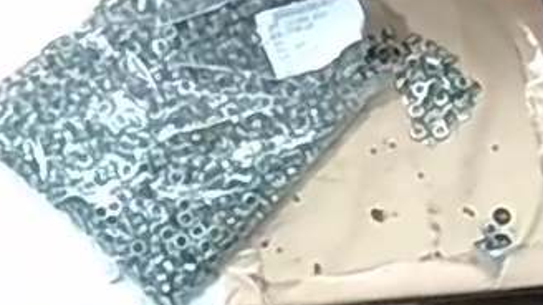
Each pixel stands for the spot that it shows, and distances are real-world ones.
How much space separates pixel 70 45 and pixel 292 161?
164mm

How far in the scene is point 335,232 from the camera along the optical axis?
24.27 inches

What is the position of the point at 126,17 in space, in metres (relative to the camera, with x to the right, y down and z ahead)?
(-0.095, -0.089, 0.642)

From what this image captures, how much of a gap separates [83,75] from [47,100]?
0.028 m

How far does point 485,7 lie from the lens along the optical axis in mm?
676

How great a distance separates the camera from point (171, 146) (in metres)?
0.601

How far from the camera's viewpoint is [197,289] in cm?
59.6

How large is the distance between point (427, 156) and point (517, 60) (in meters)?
0.095

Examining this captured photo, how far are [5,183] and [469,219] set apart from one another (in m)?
0.296

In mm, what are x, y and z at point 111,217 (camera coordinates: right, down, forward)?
(-97, 40, 594)

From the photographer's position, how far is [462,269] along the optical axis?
1.993 ft

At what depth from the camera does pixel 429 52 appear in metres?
0.652

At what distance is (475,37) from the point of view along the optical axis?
66.3 centimetres

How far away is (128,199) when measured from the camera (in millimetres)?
593

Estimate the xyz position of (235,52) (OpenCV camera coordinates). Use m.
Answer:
(-0.024, -0.066, 0.643)

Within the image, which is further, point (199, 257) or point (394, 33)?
point (394, 33)

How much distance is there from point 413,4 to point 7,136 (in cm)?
28.5

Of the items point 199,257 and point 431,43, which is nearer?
point 199,257

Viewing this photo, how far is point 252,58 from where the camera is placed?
2.106 feet

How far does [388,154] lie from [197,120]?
126mm
